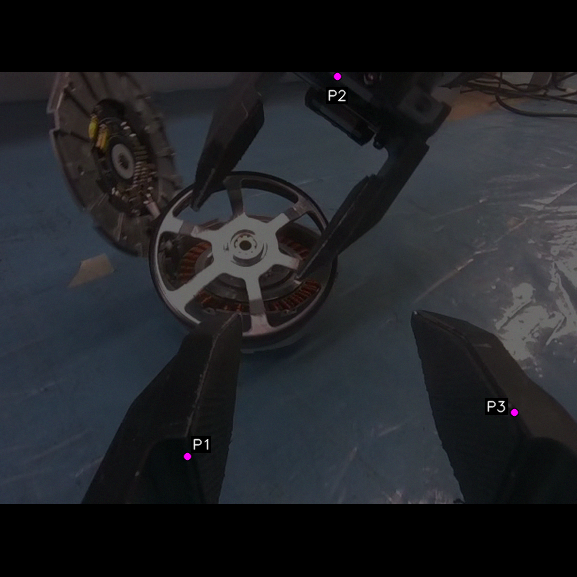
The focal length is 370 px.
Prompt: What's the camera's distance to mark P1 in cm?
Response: 6.2 centimetres.

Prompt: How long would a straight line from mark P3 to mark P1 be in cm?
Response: 5.7 centimetres.

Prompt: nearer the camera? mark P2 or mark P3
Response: Mark P3.

